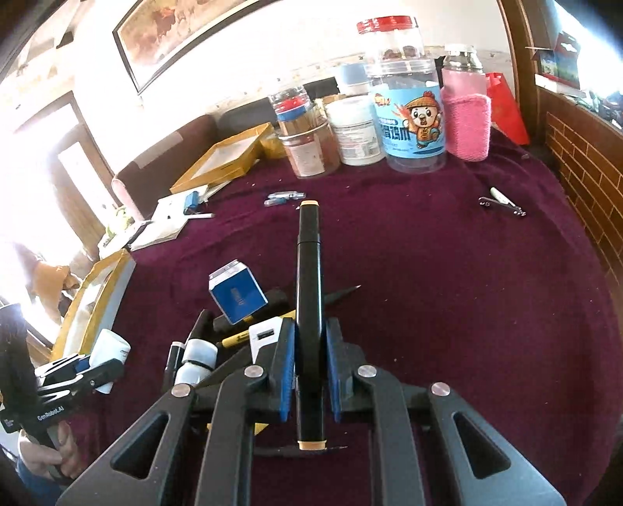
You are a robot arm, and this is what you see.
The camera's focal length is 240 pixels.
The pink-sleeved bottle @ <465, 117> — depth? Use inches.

~9.3in

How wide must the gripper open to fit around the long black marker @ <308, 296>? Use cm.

~1.4cm

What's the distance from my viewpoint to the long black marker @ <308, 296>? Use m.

~0.121m

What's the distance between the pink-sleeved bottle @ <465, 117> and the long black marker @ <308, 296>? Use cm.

~32.9cm

